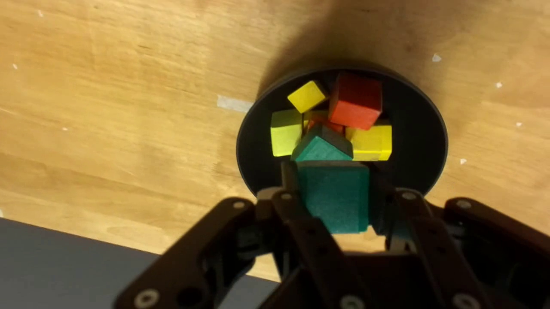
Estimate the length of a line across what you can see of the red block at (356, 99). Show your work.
Real span ~ 4.5 cm
Edges: (349, 127), (363, 77)
Span in pixels = sqrt((363 - 349)**2 + (127 - 77)**2) = 52 px
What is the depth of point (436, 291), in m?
0.07
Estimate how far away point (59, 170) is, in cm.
40.4
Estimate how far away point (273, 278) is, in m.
0.51
